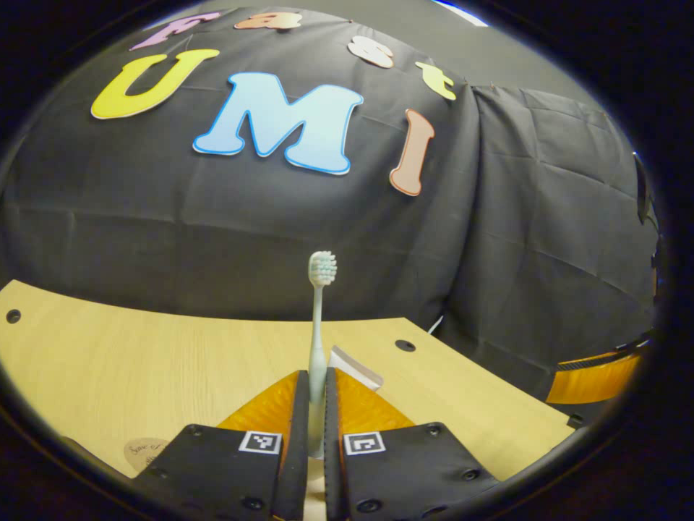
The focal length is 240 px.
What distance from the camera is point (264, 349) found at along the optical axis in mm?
395

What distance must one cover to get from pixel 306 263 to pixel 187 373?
43.4 centimetres

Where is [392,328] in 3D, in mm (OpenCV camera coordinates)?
(141, 230, 659)

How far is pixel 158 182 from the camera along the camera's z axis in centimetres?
38.1

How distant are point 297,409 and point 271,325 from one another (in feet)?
1.478

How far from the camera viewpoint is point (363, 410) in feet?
0.268

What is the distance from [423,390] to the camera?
0.374m

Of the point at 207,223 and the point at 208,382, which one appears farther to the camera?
the point at 207,223

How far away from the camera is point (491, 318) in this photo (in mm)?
783

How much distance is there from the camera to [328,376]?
116 millimetres

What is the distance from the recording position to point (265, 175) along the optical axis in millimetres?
512

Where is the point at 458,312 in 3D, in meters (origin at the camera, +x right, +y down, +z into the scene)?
(0.491, 0.248, 0.904)

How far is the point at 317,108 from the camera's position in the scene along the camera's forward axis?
52.0 cm

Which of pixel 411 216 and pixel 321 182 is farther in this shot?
pixel 411 216

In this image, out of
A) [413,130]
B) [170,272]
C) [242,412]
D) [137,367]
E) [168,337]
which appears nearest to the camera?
[242,412]

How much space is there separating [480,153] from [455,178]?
0.264 metres

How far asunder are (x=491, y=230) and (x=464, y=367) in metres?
0.628
